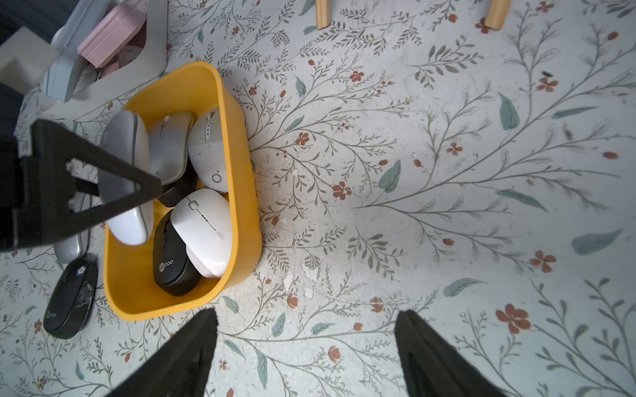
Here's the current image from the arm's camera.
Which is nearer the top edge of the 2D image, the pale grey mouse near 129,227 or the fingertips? the pale grey mouse near 129,227
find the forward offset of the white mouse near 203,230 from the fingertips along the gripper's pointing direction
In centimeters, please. 12.0 centimeters
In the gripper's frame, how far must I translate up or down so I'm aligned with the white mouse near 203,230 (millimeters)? 41 millimeters down
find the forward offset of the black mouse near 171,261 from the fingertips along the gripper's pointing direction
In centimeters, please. 12.3 centimeters
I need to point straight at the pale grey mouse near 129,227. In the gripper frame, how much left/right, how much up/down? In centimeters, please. 15.4 centimeters left, then 2.0 centimeters down
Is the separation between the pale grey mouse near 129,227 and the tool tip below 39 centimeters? yes
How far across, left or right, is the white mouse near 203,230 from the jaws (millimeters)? 106 millimeters left
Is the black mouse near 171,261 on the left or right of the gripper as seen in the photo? left
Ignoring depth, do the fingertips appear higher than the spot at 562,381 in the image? yes
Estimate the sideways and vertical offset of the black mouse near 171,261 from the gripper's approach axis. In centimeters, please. 15.0 centimeters left, then 8.1 centimeters down
